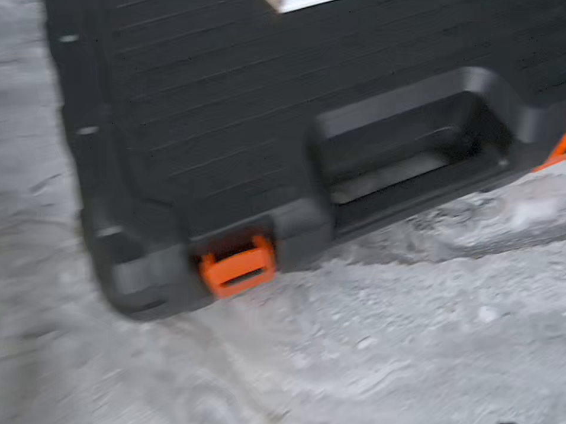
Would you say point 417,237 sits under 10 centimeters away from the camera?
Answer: No
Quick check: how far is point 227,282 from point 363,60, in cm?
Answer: 14.5
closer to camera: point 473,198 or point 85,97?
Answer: point 85,97
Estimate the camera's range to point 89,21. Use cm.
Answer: 25.4
